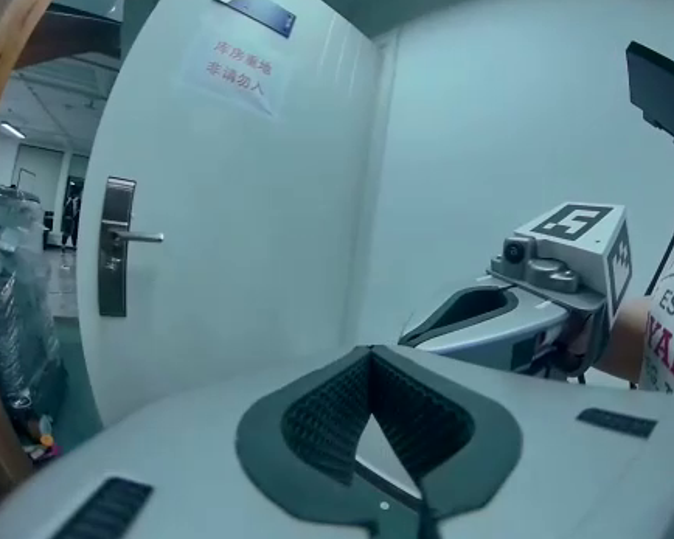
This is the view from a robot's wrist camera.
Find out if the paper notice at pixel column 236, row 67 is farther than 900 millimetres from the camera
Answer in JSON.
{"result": false}

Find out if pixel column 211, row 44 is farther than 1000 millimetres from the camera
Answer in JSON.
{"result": false}

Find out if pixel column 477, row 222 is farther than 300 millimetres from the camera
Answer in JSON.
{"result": true}

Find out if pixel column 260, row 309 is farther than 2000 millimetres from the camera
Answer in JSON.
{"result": false}

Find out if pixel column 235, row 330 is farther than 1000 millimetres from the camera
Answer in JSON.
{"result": false}

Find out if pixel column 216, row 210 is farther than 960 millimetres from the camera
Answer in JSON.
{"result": false}

